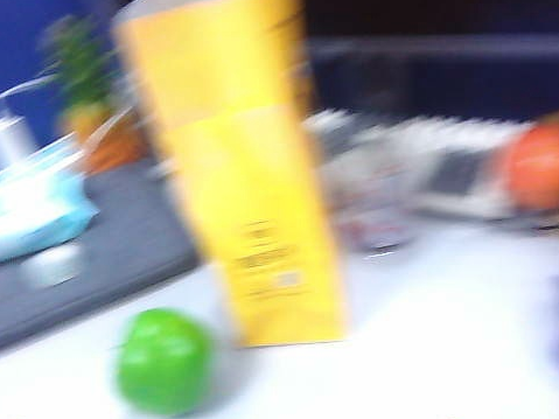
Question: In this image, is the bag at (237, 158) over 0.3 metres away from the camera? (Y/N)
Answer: Y

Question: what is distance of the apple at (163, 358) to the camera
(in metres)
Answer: 0.38 metres, roughly.

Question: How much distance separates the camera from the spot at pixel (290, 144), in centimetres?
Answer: I'd say 36 centimetres.

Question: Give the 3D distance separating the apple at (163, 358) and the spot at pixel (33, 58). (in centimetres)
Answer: About 67 centimetres apart.

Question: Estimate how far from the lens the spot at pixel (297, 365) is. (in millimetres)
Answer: 436 millimetres, roughly.

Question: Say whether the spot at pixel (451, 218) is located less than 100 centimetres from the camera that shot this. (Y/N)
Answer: Y

